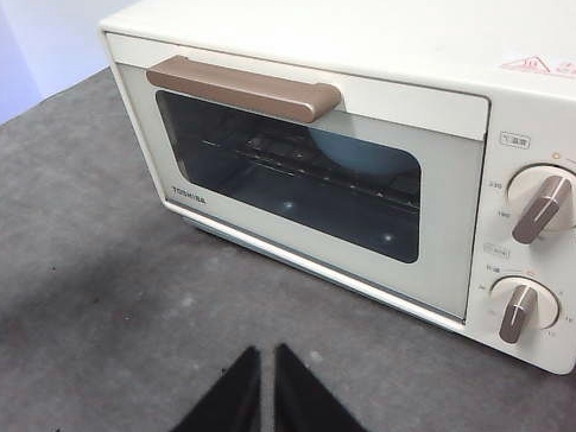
- Which one is less deep in the scene, the spot at column 387, row 115 or the spot at column 200, row 203? Use a full sentence.
- Comparing how far the spot at column 387, row 115 and the spot at column 200, row 203 are from the camera, the nearer is the spot at column 387, row 115.
- Of the spot at column 536, row 119 and the spot at column 538, row 8, which sits deeper in the scene? Use a full sentence.
- Of the spot at column 536, row 119 and the spot at column 538, row 8, the more distant from the viewpoint is the spot at column 538, row 8.
- Between the spot at column 533, row 283 and the spot at column 311, row 10, which is nearer the lens? Use a full sentence.
- Of the spot at column 311, row 10 and the spot at column 533, row 283, the camera is closer to the spot at column 533, row 283.
- the camera and the spot at column 402, row 126 less than 16 cm apart? (yes/no)
- no
- The spot at column 311, row 10 and the spot at column 538, row 8: distance? Report lengths in cm. Round it. Use a full sentence.
- The distance separating the spot at column 311, row 10 and the spot at column 538, row 8 is roughly 13 cm.
